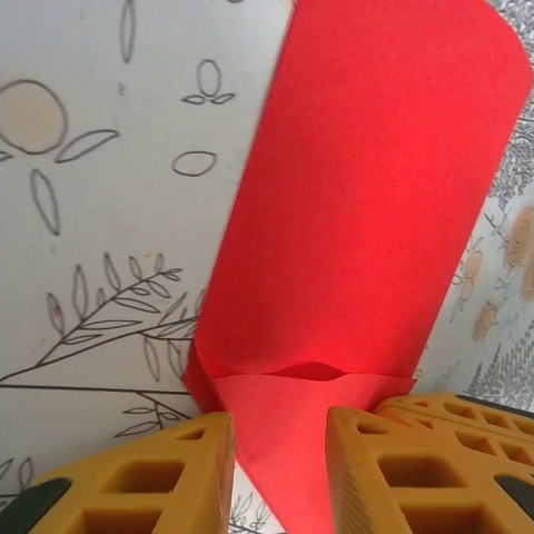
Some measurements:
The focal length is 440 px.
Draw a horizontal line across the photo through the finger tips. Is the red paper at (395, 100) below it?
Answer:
No.
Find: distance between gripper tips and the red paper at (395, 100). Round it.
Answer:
3 inches.
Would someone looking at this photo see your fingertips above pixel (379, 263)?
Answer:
No.
